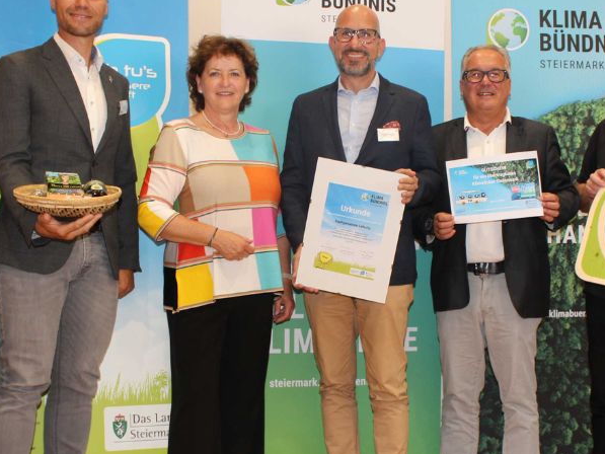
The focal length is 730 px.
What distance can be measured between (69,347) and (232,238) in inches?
29.1

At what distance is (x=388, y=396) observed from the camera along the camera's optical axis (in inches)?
122

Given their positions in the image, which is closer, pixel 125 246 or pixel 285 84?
pixel 125 246

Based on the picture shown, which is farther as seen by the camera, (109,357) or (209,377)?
(109,357)

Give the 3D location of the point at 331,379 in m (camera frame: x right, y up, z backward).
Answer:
(0.12, -0.65, -3.16)

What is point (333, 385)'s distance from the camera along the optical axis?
317cm

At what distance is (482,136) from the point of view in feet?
10.9

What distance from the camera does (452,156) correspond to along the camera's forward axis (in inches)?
130

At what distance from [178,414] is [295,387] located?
0.97m

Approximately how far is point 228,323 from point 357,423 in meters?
0.81

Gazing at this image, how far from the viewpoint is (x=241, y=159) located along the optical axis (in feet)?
9.39

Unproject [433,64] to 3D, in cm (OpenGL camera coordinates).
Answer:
(66, 83, -375)

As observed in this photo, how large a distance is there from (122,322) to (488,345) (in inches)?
65.6

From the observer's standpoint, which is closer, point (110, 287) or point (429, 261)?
point (110, 287)

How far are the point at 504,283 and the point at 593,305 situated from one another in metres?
0.41

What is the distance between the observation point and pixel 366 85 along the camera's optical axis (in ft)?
10.5

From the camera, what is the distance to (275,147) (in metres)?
3.04

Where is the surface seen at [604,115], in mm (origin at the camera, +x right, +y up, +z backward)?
(1547, 575, -3828)

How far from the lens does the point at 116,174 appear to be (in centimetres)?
288

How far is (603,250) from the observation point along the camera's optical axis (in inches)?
123

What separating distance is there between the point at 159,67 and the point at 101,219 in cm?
103
